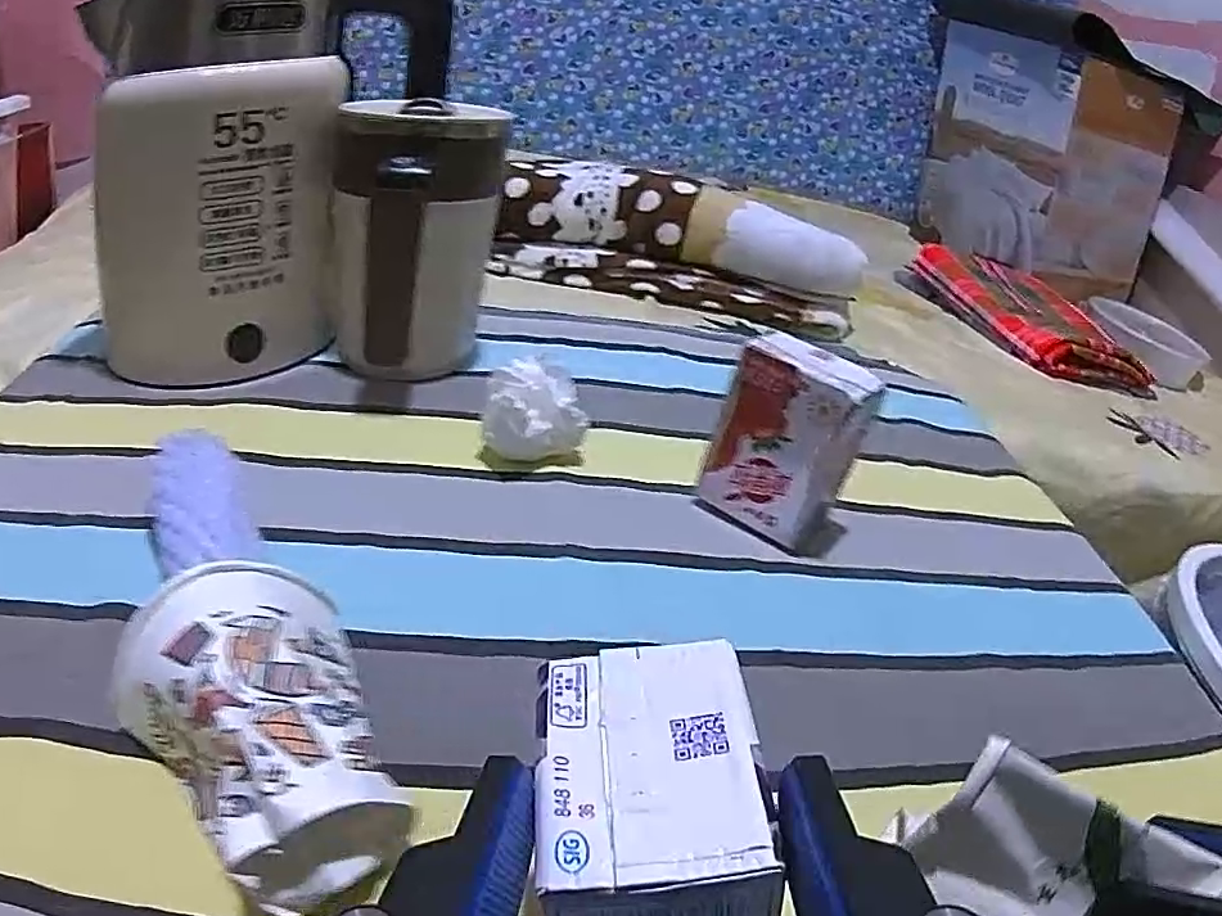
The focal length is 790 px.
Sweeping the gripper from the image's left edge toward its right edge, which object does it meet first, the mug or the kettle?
The kettle
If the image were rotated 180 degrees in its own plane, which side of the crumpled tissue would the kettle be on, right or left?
Right
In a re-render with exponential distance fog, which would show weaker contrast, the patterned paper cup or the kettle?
The kettle
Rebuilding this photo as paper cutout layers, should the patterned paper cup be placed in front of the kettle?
Yes
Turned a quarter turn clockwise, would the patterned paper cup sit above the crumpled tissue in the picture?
Yes
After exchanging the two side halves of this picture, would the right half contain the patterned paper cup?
Yes
